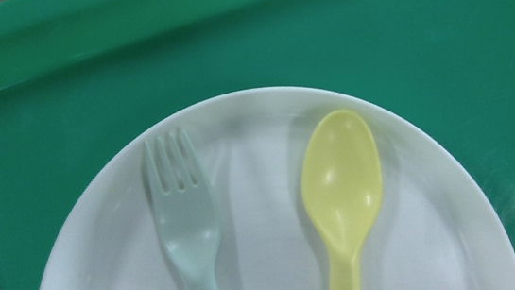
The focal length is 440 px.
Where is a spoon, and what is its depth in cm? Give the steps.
Position in the image: (342, 170)
Endpoints: (305, 208), (379, 208)
Apparent span = 379 − 305 = 74 px
Actual span ≈ 3.0 cm
Depth = focal length × actual span / apparent span = 440 × 3.0 / 74 = 17.8 cm
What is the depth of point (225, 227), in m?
0.19
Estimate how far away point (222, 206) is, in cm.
18.7
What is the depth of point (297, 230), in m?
0.19
